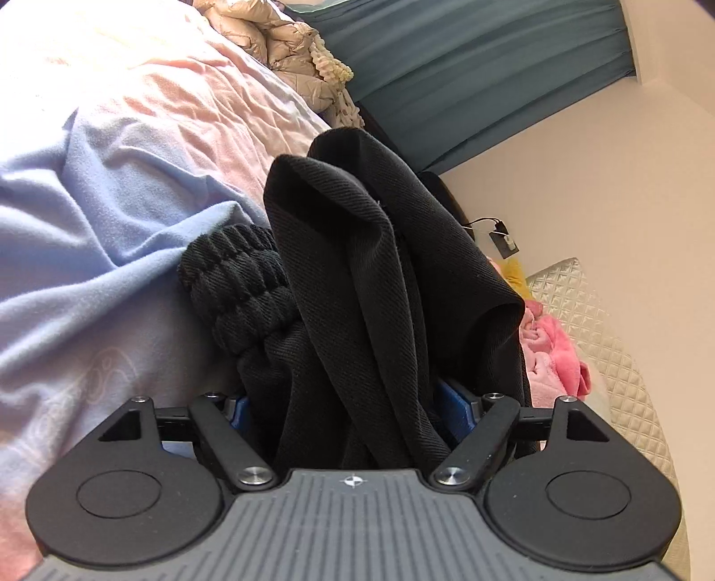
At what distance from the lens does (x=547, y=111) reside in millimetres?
1536

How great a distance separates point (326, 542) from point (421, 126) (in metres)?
1.849

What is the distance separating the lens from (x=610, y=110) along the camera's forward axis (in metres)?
1.294

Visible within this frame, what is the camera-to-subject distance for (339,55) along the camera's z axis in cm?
126.1

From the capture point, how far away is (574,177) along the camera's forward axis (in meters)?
1.336

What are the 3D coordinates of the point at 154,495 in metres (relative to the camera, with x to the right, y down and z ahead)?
(-0.038, 0.038, 0.047)

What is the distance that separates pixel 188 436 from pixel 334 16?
1.638 m

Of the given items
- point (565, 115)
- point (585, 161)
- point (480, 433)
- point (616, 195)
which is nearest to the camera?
point (480, 433)

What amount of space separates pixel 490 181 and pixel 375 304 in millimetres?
1841

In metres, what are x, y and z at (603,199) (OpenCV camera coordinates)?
(1.176, -0.465, 1.198)

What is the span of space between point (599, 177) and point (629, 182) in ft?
0.564

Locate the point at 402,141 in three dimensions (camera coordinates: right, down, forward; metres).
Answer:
(0.263, -0.839, 1.640)

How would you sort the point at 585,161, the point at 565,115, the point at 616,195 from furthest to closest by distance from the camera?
1. the point at 565,115
2. the point at 585,161
3. the point at 616,195

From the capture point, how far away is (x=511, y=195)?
5.032 feet

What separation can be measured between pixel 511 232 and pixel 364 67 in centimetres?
106.2

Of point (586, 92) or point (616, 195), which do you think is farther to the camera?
point (586, 92)

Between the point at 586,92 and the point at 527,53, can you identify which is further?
the point at 586,92

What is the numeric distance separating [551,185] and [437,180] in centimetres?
63.1

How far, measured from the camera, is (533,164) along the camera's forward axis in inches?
59.66

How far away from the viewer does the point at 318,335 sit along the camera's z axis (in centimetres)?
9.9

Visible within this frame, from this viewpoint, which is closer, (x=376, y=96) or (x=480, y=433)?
(x=480, y=433)

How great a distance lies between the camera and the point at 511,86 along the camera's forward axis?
1.412 meters

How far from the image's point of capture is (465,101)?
1483mm
